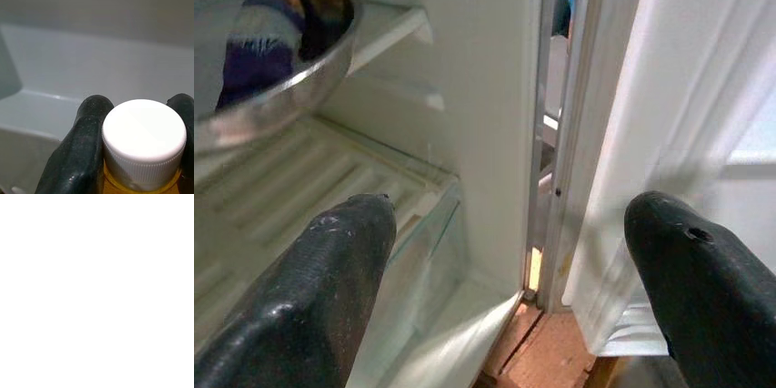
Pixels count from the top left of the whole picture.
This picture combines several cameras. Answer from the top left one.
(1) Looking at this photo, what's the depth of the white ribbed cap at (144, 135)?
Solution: Its depth is about 6.5 cm.
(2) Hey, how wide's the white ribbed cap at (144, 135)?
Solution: About 2.5 cm across.
